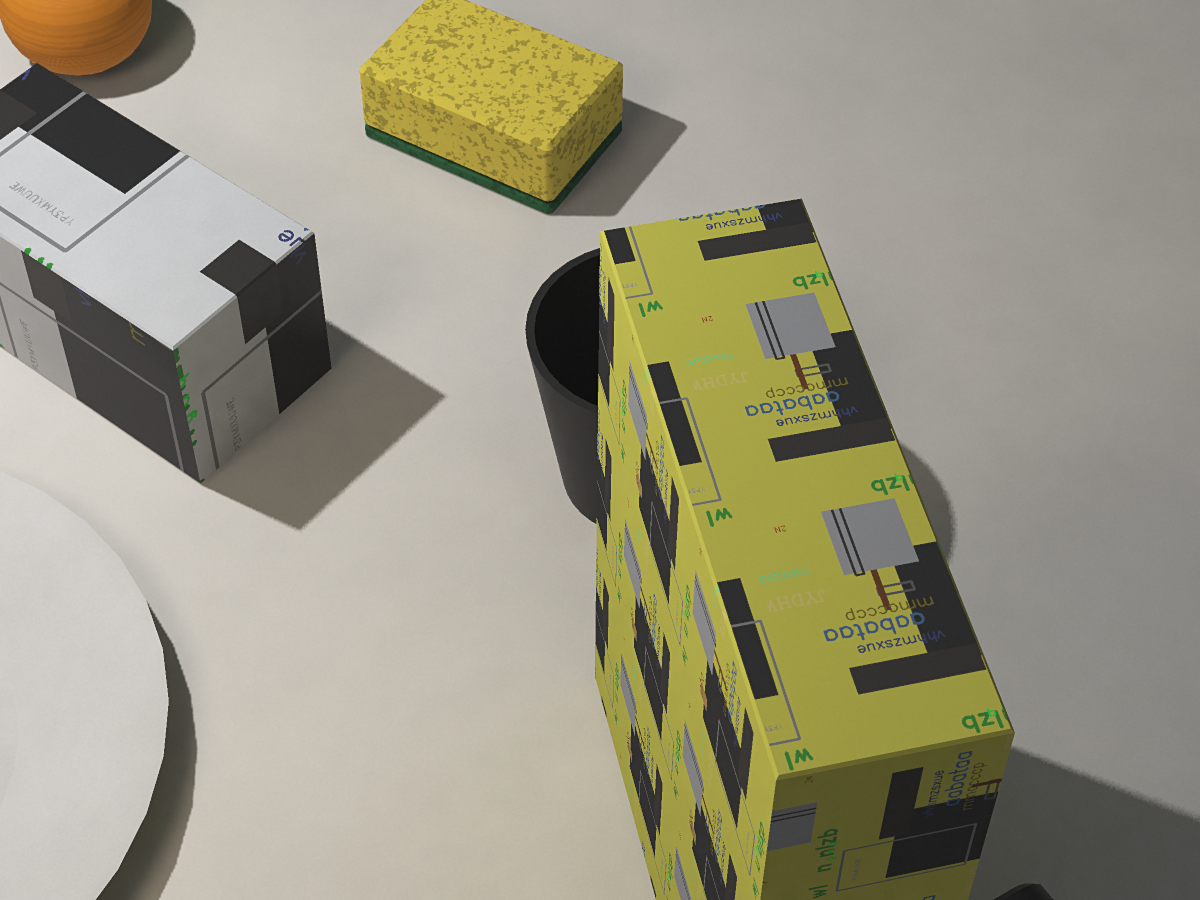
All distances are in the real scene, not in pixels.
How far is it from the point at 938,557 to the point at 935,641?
0.078ft

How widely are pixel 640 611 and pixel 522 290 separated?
0.258m

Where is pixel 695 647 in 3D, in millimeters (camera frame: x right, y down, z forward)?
(24, 49, 578)

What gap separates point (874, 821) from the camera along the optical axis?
53.3 centimetres

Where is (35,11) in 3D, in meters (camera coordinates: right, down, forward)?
(-0.223, -0.173, 0.919)

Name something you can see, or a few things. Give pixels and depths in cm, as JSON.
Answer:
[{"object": "box", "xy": [149, 278], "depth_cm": 78.9}]

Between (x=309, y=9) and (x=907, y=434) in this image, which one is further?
(x=309, y=9)

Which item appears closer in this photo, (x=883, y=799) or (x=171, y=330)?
(x=883, y=799)

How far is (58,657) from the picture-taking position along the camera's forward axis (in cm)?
77.0

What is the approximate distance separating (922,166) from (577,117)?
0.143 m

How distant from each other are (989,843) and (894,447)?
0.222 m

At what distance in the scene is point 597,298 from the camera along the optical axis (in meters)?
0.804

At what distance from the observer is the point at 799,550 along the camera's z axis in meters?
0.546

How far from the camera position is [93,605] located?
77.8cm

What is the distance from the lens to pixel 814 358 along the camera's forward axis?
0.583 metres

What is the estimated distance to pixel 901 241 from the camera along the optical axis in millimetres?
905

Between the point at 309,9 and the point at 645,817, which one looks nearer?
the point at 645,817

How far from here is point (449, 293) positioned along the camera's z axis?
0.886m
